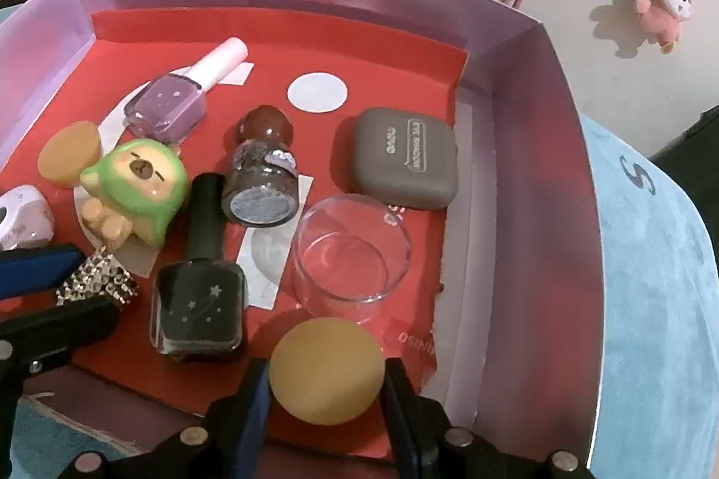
(1) Using pixel coordinates with the origin at the top-left corner, does the cylinder seen at (x=98, y=283) have a larger x value than the orange round sponge?
Solution: no
(2) If a grasp were aimed at the exact centre of this view, on which side of the cylinder seen at (x=98, y=283) would the gripper close, right or left?
Solution: right
